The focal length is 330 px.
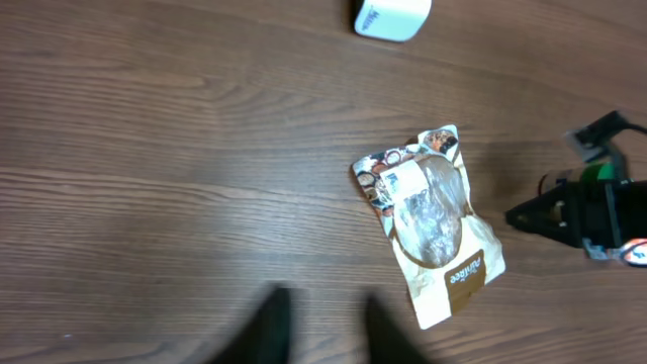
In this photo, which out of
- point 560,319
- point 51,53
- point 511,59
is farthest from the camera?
point 511,59

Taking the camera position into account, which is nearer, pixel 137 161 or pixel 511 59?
pixel 137 161

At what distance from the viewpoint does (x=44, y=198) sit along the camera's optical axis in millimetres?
313

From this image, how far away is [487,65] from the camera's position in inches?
19.99

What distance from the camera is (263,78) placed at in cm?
39.7

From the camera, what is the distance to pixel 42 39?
1.092ft

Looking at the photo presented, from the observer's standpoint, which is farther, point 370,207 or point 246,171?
point 370,207

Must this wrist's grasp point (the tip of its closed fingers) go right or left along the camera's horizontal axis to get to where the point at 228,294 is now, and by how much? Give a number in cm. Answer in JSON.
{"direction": "left", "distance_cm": 10.2}

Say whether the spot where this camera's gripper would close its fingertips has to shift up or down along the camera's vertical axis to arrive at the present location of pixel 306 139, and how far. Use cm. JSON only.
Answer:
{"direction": "up", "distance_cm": 8.7}

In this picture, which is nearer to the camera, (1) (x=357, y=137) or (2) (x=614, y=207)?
(2) (x=614, y=207)

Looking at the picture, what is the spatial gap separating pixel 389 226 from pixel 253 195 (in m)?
0.172

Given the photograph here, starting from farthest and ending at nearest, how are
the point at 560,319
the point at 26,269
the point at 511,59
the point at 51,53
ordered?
1. the point at 511,59
2. the point at 560,319
3. the point at 51,53
4. the point at 26,269

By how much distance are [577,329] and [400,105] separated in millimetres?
425

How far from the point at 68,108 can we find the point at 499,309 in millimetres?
573

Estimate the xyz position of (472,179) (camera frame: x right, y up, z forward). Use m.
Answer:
(0.210, 0.005, 0.467)

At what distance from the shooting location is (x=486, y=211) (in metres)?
0.466

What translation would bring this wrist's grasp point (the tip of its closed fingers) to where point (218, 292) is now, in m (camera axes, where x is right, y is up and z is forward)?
(-0.112, -0.083, 0.252)

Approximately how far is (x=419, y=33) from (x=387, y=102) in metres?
0.125

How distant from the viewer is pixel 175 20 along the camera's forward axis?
1.234ft

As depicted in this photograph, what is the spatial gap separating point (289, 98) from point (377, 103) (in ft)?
0.390

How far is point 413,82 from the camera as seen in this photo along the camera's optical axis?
461 millimetres

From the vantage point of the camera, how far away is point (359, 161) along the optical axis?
41.7 cm

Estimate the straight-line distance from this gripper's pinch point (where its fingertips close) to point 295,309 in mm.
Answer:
295

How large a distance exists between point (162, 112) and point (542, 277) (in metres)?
0.556

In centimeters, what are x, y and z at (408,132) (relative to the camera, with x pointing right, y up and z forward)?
(11.4, 6.8, 44.6)

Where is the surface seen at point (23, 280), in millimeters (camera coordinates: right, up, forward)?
(-278, -90, 300)

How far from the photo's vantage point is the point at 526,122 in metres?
0.514
